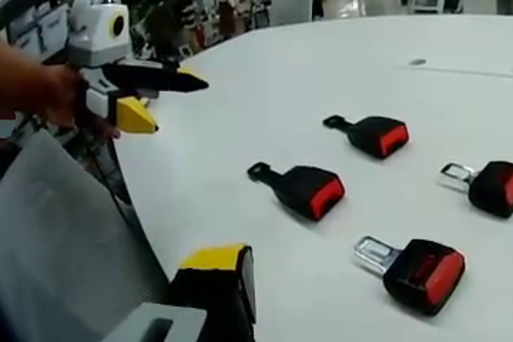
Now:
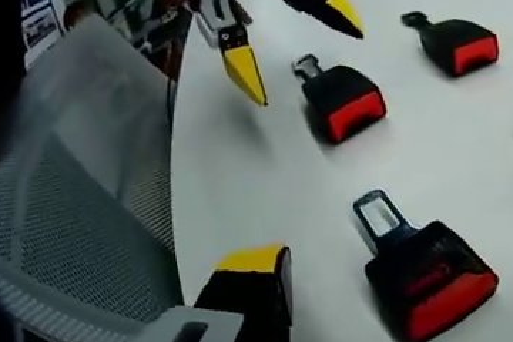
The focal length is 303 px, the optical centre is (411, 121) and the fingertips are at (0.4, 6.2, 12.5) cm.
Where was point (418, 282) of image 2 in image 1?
[418, 270]
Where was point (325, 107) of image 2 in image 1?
[303, 196]
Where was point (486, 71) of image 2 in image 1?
[403, 150]
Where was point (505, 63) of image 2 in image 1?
[414, 141]
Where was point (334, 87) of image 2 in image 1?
[301, 182]
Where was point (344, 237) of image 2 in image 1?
[351, 274]
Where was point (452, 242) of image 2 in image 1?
[429, 244]
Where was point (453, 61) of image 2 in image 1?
[380, 148]
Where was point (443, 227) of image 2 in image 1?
[419, 240]
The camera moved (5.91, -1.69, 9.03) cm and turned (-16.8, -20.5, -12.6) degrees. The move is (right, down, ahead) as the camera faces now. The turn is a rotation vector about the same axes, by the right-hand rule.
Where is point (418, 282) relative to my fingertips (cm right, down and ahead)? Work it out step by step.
In image 1: (418, 270)
Lens distortion: significant, but it mostly cancels in the depth
Corrected for the turn = (418, 270) rotated by (16.8, 20.5, 12.6) degrees = (503, 186)
Shift in y = 186 - 282 = -96 px
Pixels from centre = 186 - 121 = 65 px
Depth = (focal length * move down - pixels from centre * move ahead) / shift = (303 * (-1.69) - 65 * 9.03) / (-96) = (-512.07 - 586.95) / (-96) = -1099.02 / (-96) = 11.4 cm
Right of the camera ~ 0.3 cm
Down from the camera ~ 6.7 cm
Offset = (right, down, depth) - fingertips = (0.3, 6.7, 11.4) - (0.4, 6.2, 12.5) = (-0.1, 0.5, -1.1) cm
Between the fingers? yes
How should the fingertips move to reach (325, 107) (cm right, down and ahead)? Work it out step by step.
In image 1: (303, 196)
Lens distortion: too large to triangulate
Depth by eye ~ 21.2 cm
Right of the camera ~ -6.2 cm
Down from the camera ~ -1.0 cm
Offset = (right, down, depth) - fingertips = (-6.2, -1.0, 21.2) - (0.4, 6.2, 12.5) = (-6.6, -7.2, 8.7) cm
Between the fingers? no
